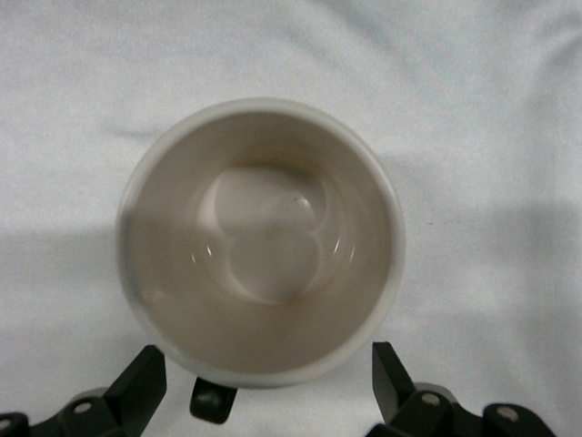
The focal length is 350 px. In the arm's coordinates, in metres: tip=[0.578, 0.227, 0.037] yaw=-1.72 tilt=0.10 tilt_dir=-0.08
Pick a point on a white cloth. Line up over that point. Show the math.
White cloth: pixel (461, 91)
Where the gripper would land: (269, 348)
Offset right in the picture ≈ 0.106 m
Offset up in the picture ≈ 0.129 m
Picture right, in the arm's axes = (cos(yaw), sin(yaw)) = (cos(-1.72), sin(-1.72)) = (-0.149, -0.989)
Picture up, in the arm's axes = (-sin(yaw), cos(yaw)) = (0.989, -0.149)
Move = offset right × picture right + offset up × picture up = 0.106 × (-0.149, -0.989) + 0.129 × (0.989, -0.149) = (0.112, -0.124) m
New position = tip + move = (0.578, 0.227) + (0.112, -0.124) = (0.690, 0.103) m
Distance to move = √(0.112² + (-0.124)²) = 0.167 m
Already lined up (within 0.02 m)? 0.167 ≥ 0.02, so no
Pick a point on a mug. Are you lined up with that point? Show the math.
Mug: pixel (261, 225)
Where the gripper would land: (269, 348)
Offset right in the picture ≈ -0.006 m
Offset up in the picture ≈ 0.057 m
Picture right, in the arm's axes = (cos(yaw), sin(yaw)) = (cos(-1.72), sin(-1.72)) = (-0.149, -0.989)
Picture up, in the arm's axes = (-sin(yaw), cos(yaw)) = (0.989, -0.149)
Move = offset right × picture right + offset up × picture up = -0.006 × (-0.149, -0.989) + 0.057 × (0.989, -0.149) = (0.057, -0.003) m
New position = tip + move = (0.578, 0.227) + (0.057, -0.003) = (0.635, 0.224) m
Distance to move = √(0.057² + (-0.003)²) = 0.057 m
Lined up (within 0.02 m)? 0.057 ≥ 0.02, so no
